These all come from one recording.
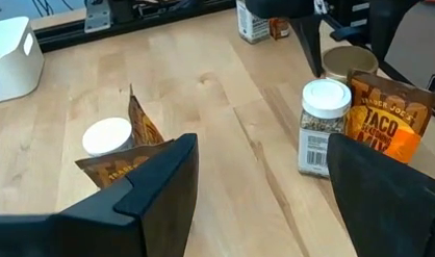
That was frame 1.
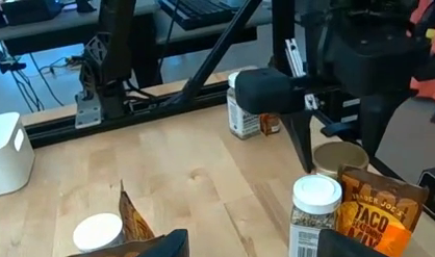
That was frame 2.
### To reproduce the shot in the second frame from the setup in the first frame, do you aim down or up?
up

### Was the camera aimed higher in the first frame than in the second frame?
no

